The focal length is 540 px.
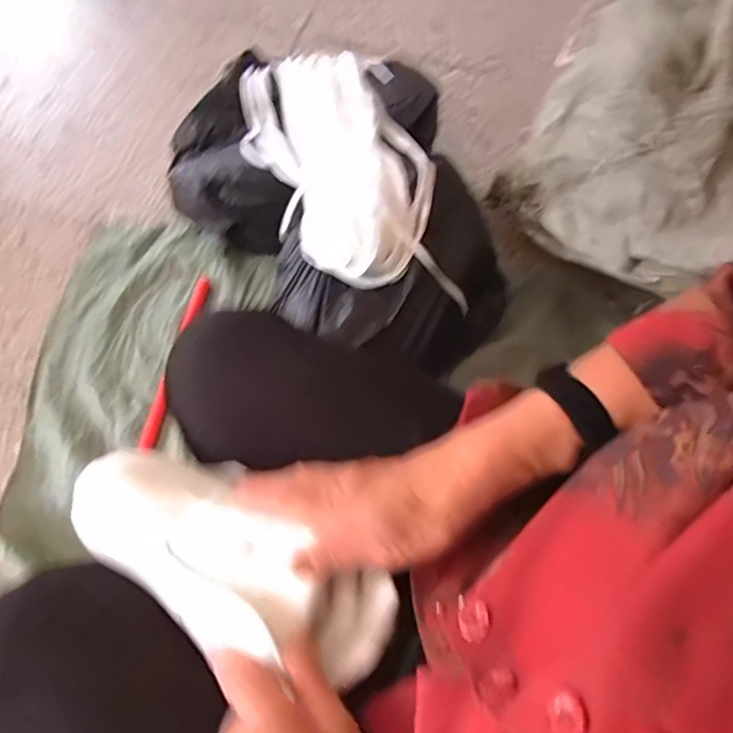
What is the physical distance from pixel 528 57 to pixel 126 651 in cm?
135.0

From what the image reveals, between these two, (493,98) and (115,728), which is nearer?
(115,728)

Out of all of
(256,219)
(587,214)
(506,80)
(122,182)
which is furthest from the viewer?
(506,80)

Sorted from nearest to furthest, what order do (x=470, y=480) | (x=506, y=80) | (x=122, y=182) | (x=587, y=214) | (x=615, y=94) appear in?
(x=470, y=480), (x=615, y=94), (x=587, y=214), (x=122, y=182), (x=506, y=80)

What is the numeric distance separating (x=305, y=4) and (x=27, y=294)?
1061mm

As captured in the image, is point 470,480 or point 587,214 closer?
point 470,480

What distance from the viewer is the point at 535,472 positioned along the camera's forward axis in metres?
0.325

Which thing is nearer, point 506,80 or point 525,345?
point 525,345

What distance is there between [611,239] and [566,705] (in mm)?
739

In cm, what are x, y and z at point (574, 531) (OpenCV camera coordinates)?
(8.0, 6.3, 20.6)

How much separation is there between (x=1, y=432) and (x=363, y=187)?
70.9 centimetres

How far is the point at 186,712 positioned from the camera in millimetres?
345

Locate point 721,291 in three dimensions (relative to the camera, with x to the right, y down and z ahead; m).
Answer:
(0.200, -0.042, 0.303)

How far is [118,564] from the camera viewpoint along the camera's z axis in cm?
38.6

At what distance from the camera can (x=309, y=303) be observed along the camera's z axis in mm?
757

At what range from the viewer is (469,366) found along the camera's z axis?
0.956 meters

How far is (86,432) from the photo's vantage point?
0.860 metres

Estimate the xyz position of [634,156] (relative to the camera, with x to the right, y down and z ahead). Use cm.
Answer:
(36.4, -28.4, 73.0)

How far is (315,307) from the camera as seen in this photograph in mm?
736

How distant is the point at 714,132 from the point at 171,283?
849 millimetres

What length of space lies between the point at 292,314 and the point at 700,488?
0.658 m

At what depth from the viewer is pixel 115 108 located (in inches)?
45.80

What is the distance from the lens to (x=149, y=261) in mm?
1006
